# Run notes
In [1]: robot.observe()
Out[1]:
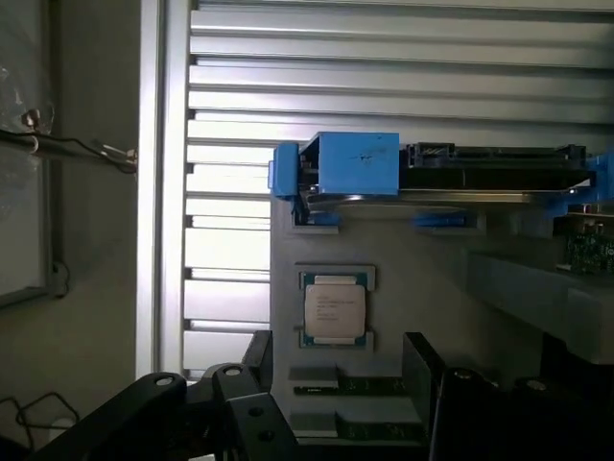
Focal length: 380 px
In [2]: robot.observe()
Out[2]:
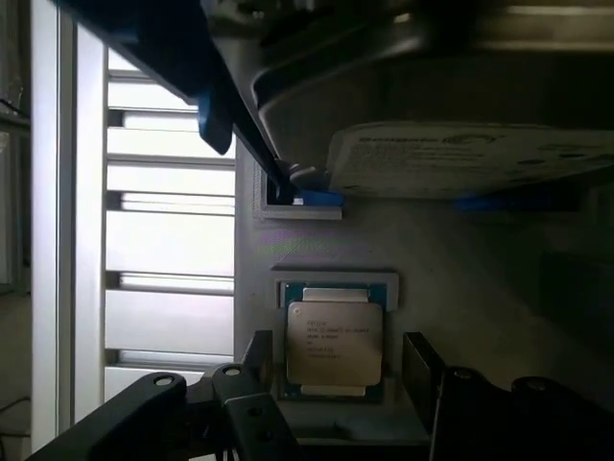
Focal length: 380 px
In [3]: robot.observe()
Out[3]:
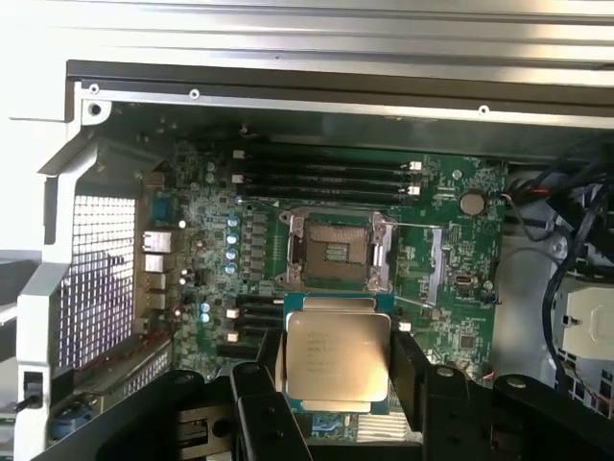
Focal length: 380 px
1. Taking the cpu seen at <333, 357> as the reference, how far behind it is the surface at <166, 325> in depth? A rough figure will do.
8 inches
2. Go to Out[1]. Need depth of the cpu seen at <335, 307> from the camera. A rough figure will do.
10 inches
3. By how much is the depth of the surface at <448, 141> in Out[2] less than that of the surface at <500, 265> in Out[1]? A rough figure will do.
6 inches
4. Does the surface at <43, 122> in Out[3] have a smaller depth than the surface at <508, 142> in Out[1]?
Yes
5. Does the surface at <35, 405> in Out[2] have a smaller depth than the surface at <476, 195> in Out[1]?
No
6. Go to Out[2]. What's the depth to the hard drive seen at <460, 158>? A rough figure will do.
3 inches
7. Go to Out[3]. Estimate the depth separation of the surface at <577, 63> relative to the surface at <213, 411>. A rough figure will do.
9 inches
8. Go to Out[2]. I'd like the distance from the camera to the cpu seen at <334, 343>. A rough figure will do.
7 inches
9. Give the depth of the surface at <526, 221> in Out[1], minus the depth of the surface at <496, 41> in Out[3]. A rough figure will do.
-3 inches
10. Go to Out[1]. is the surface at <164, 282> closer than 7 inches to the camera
No
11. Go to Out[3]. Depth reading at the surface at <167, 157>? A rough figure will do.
12 inches
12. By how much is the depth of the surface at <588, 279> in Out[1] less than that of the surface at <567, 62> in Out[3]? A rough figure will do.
7 inches
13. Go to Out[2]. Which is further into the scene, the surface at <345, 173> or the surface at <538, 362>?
The surface at <538, 362>
